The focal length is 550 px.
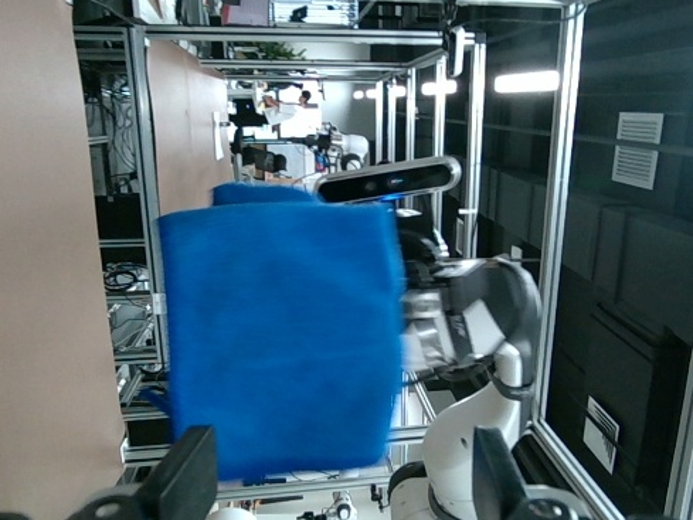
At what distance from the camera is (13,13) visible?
0.978 metres

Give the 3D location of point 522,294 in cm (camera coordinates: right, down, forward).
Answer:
(13.8, 2.7, 42.3)

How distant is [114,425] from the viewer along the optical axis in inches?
55.02

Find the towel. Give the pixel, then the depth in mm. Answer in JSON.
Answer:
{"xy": [277, 342], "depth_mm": 207}

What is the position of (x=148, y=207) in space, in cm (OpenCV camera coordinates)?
(-66.5, -17.6, 188.5)

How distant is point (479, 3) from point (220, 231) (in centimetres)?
123.5

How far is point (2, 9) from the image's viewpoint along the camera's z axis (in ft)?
3.086

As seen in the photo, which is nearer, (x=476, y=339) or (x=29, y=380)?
(x=476, y=339)

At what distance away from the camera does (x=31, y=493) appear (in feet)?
3.170

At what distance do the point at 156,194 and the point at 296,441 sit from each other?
5.947ft

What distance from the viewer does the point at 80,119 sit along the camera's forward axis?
126.1 centimetres

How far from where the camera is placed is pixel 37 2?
3.522ft

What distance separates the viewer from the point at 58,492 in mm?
1072

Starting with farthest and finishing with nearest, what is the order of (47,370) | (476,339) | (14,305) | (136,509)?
(47,370) → (14,305) → (476,339) → (136,509)

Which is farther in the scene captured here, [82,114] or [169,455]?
[82,114]

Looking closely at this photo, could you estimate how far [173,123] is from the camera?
7.162 feet

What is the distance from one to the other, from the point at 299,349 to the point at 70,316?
43.54 inches

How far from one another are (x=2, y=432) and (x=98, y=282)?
509 mm
